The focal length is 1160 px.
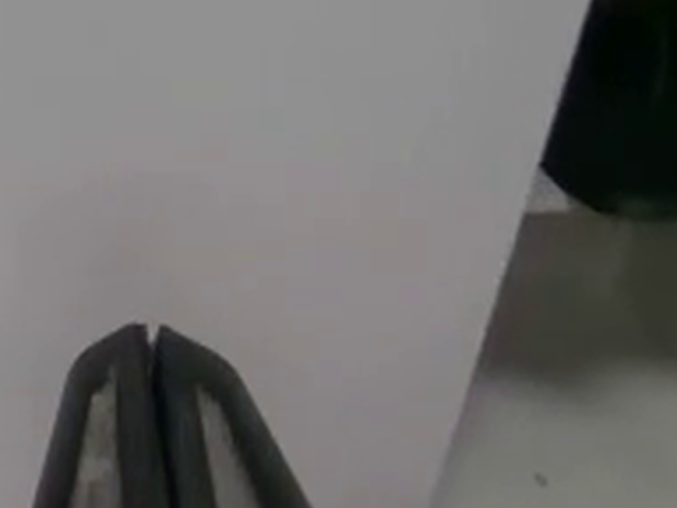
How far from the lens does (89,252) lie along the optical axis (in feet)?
1.23

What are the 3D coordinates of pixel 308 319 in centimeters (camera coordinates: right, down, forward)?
(-1.2, 2.3, 42.4)

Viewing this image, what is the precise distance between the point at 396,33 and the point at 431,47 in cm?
1.3

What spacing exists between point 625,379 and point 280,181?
0.38 meters

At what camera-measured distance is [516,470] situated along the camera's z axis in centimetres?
63.8

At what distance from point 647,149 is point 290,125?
204 mm

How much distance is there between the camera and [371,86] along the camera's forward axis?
1.240 feet

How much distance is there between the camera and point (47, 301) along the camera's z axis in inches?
15.00

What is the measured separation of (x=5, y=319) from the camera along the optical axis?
378 millimetres

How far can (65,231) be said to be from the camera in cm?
36.7

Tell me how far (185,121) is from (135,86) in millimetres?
21

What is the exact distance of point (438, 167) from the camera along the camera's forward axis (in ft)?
1.33

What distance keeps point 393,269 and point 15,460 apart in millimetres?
153

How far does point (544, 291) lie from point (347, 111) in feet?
1.31

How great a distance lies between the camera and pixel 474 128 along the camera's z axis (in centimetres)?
40.0

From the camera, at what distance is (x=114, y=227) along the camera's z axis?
37.4cm

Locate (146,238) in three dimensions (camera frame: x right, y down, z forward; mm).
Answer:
(-63, -6, 380)

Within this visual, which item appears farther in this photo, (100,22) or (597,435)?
(597,435)

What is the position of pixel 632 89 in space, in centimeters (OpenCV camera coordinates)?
(12.3, -6.9, 56.7)
